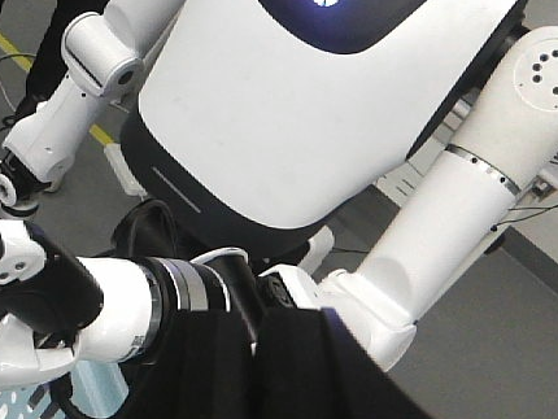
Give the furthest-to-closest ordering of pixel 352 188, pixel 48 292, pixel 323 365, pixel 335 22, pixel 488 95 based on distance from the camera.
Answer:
pixel 352 188 > pixel 488 95 > pixel 335 22 > pixel 48 292 > pixel 323 365

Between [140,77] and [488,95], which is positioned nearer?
[488,95]

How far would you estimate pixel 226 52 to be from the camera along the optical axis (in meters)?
0.613

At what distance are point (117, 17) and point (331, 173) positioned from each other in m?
0.359

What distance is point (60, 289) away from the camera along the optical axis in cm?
25.9

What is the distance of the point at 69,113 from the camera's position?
2.779 feet

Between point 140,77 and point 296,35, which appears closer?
point 296,35

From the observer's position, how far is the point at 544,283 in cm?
346.9

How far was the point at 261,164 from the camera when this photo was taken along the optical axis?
632mm

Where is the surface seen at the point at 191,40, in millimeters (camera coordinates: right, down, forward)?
(-89, -171, 636)

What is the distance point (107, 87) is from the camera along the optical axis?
2.650 ft

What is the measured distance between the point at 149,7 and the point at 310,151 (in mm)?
311

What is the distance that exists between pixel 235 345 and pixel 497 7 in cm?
55.5

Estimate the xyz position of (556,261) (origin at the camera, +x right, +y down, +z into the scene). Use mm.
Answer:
(1438, 268, 3418)

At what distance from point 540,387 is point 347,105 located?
2.412m

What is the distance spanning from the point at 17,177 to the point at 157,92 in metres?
0.355

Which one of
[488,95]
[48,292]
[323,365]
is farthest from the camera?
[488,95]

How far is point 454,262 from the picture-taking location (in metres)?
0.625

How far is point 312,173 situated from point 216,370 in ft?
1.767

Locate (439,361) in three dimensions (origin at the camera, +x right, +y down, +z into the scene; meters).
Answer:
(0.578, 0.549, 2.370)

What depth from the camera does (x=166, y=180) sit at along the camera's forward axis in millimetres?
679

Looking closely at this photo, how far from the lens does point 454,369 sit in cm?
238.9
